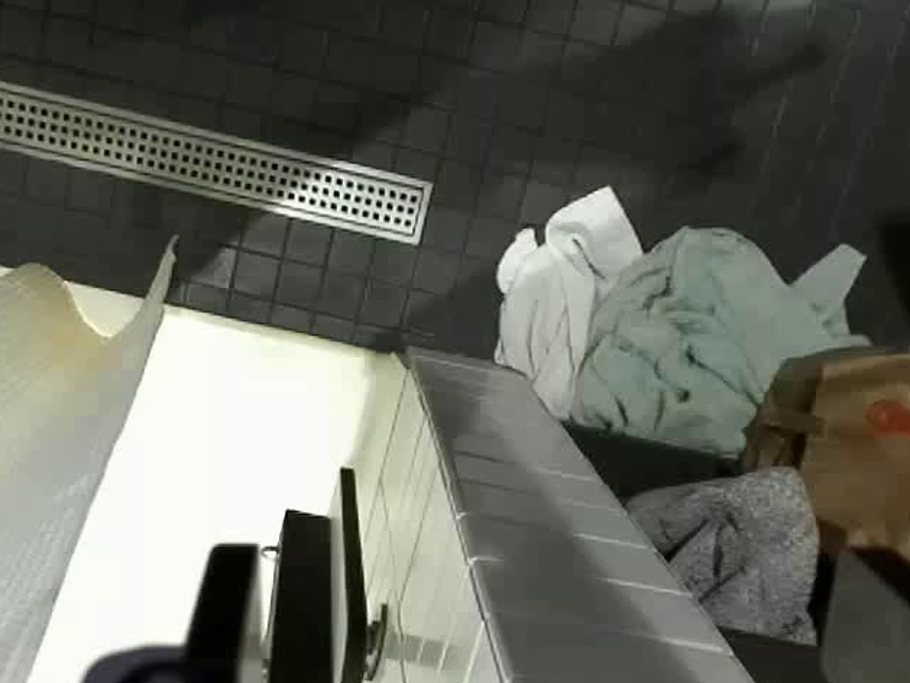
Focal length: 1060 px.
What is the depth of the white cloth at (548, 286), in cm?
124.3
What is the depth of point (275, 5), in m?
1.171
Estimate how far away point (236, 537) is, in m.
1.360
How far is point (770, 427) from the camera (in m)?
1.144
